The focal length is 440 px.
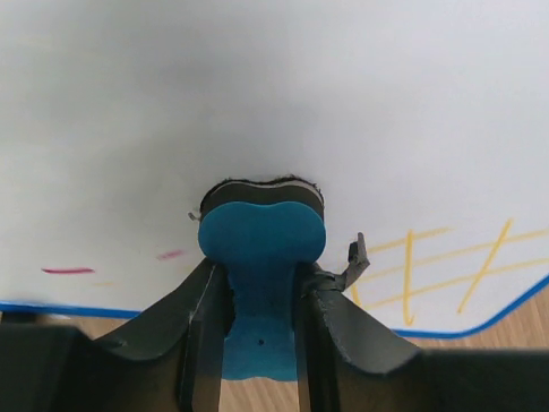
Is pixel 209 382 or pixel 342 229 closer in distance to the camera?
pixel 209 382

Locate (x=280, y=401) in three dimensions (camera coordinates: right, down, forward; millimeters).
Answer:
(3, 104, 234)

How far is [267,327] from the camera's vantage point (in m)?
0.14

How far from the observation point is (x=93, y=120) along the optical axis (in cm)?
12.0

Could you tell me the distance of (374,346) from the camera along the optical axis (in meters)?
0.07

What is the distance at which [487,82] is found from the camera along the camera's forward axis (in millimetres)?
128

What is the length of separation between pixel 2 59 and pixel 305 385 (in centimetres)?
10.7

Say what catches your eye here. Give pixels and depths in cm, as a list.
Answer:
- blue eraser (262, 235): 12.3 cm

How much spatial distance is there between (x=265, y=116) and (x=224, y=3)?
0.03 m

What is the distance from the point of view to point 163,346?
0.07 metres

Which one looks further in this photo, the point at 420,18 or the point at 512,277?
the point at 512,277

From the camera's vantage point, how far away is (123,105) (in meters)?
0.12

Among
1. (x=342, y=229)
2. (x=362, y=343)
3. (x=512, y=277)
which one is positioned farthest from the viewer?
(x=512, y=277)

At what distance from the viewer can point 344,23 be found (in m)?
0.11

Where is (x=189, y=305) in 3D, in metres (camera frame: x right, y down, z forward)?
(-0.018, 0.021, 0.095)

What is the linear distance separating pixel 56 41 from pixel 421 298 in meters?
0.17

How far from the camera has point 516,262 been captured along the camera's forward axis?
0.606 ft

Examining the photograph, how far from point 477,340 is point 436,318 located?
10.5 cm
